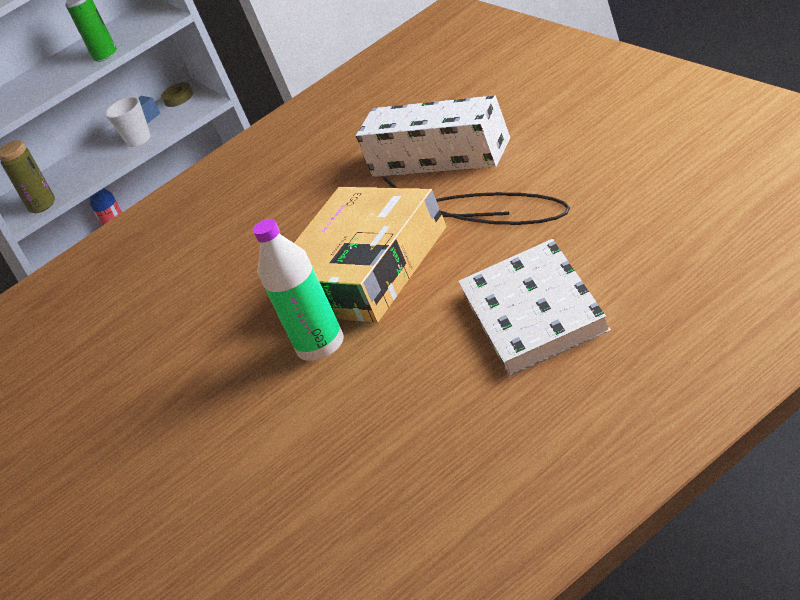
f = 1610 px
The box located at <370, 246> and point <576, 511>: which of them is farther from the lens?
It would be the box located at <370, 246>.
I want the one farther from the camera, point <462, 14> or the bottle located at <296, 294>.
The farther one is point <462, 14>.
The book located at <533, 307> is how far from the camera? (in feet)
It's 6.4 feet away.
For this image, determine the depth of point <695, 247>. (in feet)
I'd say 6.5 feet.
